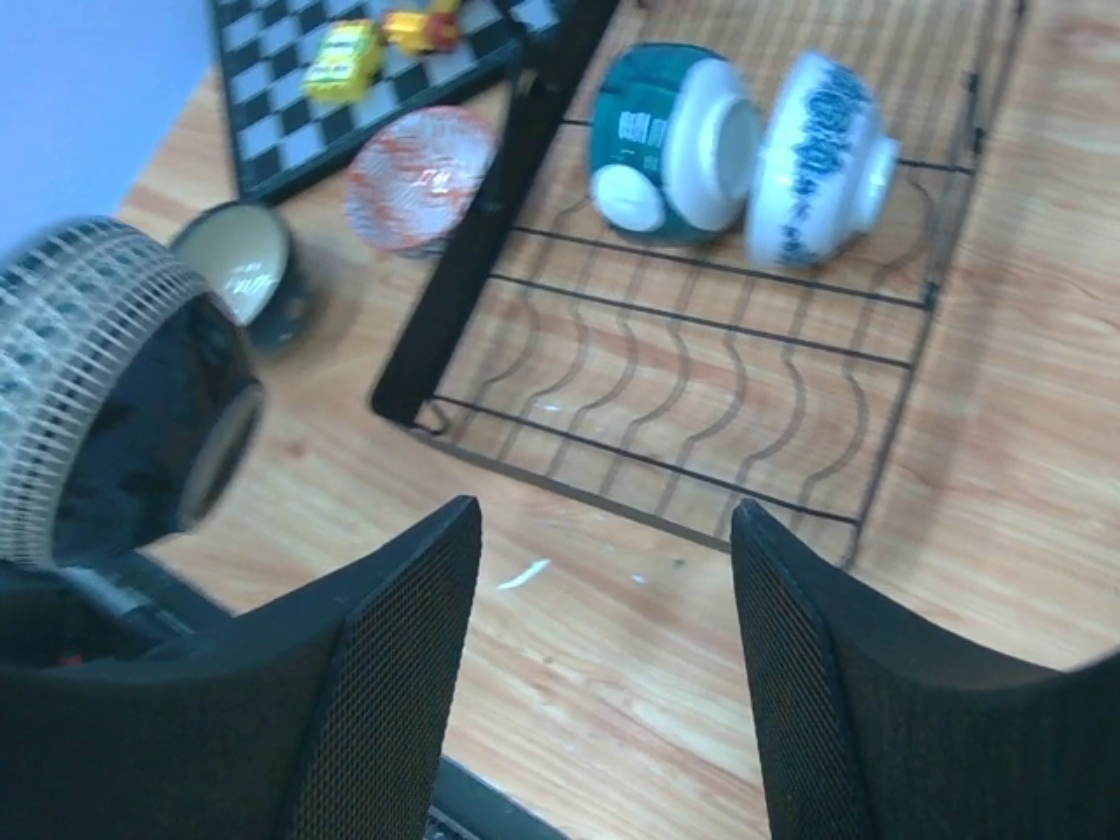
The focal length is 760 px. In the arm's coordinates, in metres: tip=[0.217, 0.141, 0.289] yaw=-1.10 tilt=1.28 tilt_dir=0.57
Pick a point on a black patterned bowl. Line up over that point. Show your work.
Black patterned bowl: at (86, 394)
Spot straight below the gripper: (779, 649)
Gap right in the image ≈ -0.146 m
Gap up in the image ≈ 0.042 m
Image right, in the arm's axes = (cos(yaw), sin(yaw)) = (cos(-1.10), sin(-1.10)) = (0.454, -0.891)
Image up, in the arm's axes = (-sin(yaw), cos(yaw)) = (0.891, 0.454)
Move = gap right * image right + gap up * image up = -0.146 * (0.454, -0.891) + 0.042 * (0.891, 0.454) = (-0.029, 0.149) m
Goal = tip + move = (0.217, 0.141) + (-0.029, 0.149) = (0.188, 0.290) m
Length of the move = sqrt((-0.029)^2 + 0.149^2) = 0.152 m
Lined up to begin with (within 0.02 m)? 0.152 >= 0.02, so no
